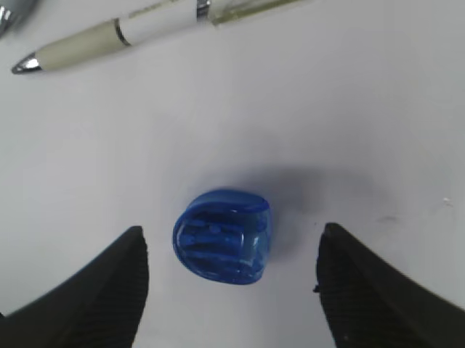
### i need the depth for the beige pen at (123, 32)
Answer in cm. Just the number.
14.6

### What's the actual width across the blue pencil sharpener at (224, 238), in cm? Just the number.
4.0

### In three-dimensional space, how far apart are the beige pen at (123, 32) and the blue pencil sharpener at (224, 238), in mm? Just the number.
94

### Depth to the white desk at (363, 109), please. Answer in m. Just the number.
0.145

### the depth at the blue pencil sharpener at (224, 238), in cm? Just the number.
14.8

